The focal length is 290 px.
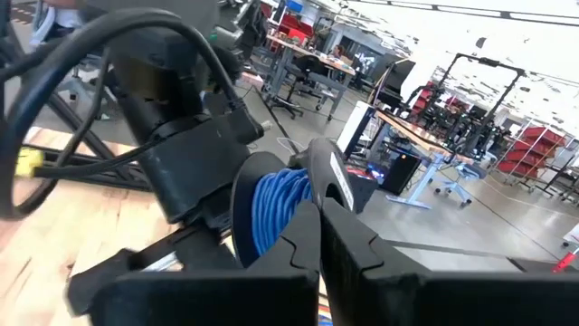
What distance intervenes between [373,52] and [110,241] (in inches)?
211.00

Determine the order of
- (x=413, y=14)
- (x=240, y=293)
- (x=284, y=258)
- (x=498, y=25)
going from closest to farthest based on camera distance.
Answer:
1. (x=240, y=293)
2. (x=284, y=258)
3. (x=498, y=25)
4. (x=413, y=14)

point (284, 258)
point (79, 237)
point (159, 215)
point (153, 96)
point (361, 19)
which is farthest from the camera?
point (361, 19)

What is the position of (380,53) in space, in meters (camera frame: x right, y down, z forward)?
(1.612, -1.866, 5.092)

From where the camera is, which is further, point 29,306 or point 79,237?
point 79,237

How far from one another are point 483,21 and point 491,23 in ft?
0.361

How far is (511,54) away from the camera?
13.810ft

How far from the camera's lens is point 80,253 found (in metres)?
0.463

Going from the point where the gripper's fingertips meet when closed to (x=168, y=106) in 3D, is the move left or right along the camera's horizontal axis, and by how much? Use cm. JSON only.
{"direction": "left", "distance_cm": 8.4}

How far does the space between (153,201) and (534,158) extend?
6.182 m

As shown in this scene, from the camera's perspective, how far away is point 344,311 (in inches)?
2.71

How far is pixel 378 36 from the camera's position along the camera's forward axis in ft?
17.058

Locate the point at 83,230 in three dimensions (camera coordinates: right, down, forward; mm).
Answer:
(-357, 122, 503)

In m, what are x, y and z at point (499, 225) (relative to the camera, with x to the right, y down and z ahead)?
(3.150, 0.976, 4.301)

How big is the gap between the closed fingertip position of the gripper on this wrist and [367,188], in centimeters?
262.6

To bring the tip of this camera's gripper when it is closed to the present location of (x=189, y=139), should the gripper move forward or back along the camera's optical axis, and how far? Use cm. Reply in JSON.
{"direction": "forward", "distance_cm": 7.0}

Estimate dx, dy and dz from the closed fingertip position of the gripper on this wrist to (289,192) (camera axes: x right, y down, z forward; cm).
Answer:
(-1.0, -0.3, 2.9)

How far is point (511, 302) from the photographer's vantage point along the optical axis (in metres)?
0.034

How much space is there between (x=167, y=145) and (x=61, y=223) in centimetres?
46.8

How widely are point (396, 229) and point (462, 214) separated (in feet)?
5.979

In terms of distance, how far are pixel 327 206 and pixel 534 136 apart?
248.64 inches

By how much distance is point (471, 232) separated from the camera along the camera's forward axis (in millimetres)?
3692

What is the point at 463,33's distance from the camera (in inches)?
173.75

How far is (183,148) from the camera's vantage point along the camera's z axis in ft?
0.584

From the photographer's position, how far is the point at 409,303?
0.130 feet

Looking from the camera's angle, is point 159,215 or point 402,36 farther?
point 402,36

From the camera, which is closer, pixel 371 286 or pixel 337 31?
pixel 371 286
